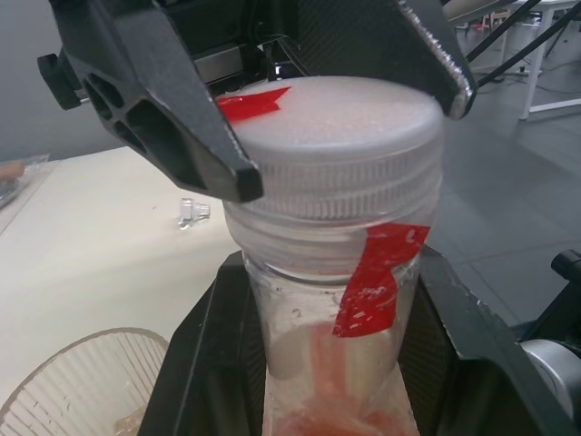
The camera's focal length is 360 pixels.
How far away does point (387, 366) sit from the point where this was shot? Maybe 6.8 centimetres.
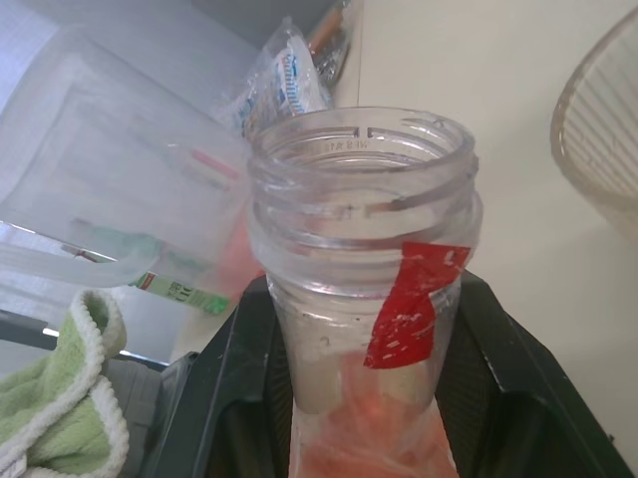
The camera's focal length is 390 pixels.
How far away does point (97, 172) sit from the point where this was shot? Maybe 29.8 centimetres.
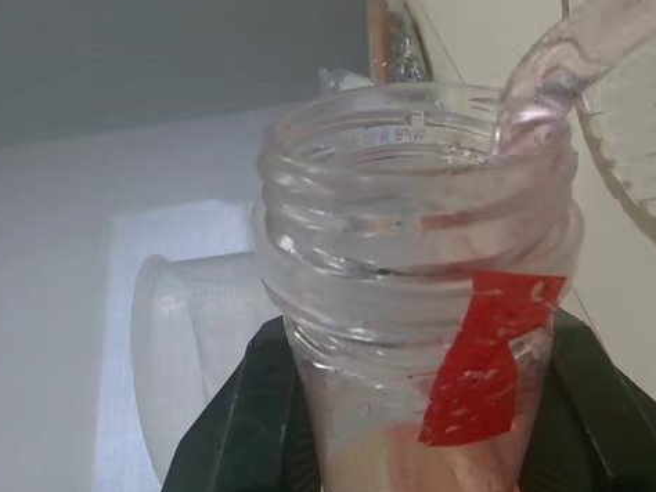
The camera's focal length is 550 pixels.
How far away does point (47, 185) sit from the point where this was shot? Maybe 84.9 centimetres.
